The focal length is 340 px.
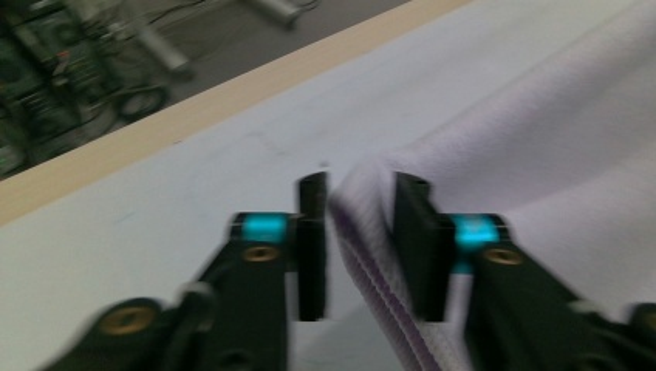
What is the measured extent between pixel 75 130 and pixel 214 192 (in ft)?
4.36

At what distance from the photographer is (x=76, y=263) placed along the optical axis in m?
0.21

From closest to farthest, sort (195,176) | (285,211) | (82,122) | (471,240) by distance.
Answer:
(471,240) < (285,211) < (195,176) < (82,122)

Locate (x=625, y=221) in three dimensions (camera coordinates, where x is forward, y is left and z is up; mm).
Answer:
(189, -169, -21)

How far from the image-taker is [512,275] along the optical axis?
0.06 m

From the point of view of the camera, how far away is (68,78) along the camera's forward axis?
120.9 centimetres

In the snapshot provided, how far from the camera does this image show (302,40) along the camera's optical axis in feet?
4.97

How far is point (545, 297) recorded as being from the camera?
0.06 meters

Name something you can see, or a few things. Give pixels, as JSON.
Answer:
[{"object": "stacked towel", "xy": [533, 155]}]

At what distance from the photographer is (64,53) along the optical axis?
1190 mm

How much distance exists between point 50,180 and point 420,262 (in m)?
0.32

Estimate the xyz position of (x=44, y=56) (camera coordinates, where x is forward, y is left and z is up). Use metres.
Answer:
(1.150, 0.980, 0.446)

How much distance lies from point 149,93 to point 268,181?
133.6 cm

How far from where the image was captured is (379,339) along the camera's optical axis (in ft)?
0.58

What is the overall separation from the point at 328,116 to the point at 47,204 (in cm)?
22.3

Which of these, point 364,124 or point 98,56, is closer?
point 364,124

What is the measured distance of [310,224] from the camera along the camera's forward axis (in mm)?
78

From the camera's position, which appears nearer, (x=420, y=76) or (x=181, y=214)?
(x=181, y=214)
